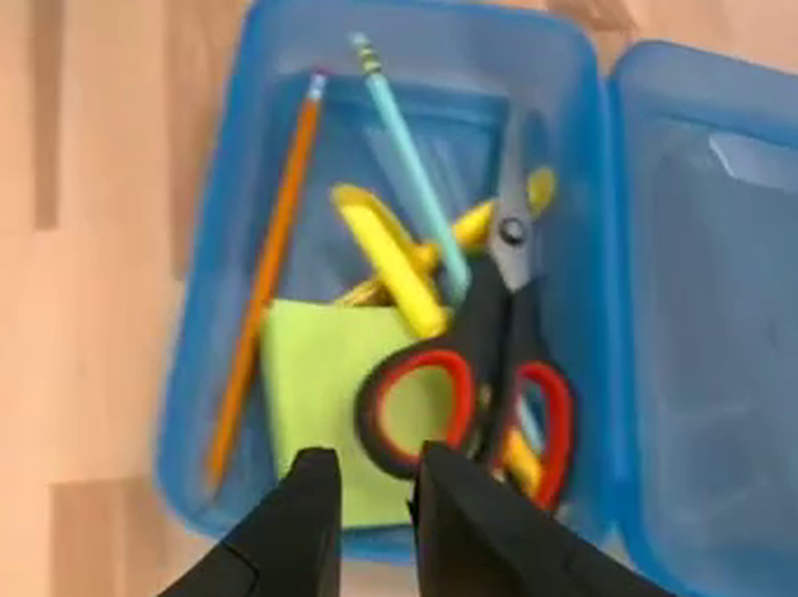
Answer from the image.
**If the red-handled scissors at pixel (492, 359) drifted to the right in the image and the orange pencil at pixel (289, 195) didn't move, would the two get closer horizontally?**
no

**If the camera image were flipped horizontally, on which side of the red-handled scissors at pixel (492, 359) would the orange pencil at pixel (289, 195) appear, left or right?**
right

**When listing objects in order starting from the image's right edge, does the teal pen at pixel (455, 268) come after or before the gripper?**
before

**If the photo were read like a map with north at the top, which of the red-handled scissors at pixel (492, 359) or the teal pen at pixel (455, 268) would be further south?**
the red-handled scissors

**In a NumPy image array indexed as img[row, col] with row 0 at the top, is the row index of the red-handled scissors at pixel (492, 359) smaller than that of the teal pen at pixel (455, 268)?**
no

